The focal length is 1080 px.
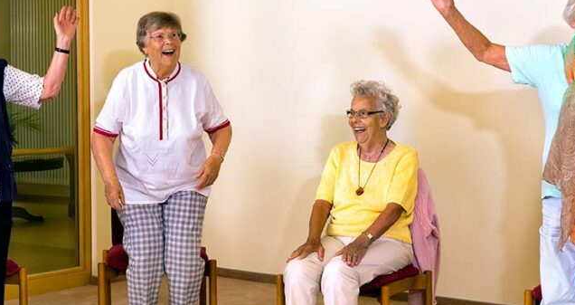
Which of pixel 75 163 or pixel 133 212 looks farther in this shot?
pixel 75 163

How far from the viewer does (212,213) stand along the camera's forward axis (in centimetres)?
641

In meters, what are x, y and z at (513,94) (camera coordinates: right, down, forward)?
(1.07, -0.27, 5.12)

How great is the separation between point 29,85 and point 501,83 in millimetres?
2225

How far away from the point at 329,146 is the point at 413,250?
1.63 meters

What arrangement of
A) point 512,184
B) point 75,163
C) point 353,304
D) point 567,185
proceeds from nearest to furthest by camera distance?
point 567,185 < point 353,304 < point 512,184 < point 75,163

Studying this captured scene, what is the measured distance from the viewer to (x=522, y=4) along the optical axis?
5.08 metres

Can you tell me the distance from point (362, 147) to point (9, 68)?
1.43 m

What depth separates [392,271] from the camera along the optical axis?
163 inches

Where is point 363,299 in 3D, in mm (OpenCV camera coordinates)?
(408, 781, 5773)

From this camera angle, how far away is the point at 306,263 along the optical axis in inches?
160

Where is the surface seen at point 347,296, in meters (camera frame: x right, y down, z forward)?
(0.22, 0.53, 3.96)

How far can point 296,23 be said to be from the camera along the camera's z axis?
5.96 metres

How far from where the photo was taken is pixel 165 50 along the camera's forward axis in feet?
14.3

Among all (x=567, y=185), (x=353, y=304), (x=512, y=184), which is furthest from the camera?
(x=512, y=184)

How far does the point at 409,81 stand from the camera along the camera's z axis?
5.49 meters

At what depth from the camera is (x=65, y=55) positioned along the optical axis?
4.23 metres

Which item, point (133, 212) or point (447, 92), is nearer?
point (133, 212)

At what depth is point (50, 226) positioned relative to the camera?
19.6ft

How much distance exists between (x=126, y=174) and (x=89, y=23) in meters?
1.87

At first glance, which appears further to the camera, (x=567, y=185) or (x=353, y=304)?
(x=353, y=304)

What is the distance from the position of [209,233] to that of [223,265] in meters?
0.21

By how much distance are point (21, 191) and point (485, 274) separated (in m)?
2.52
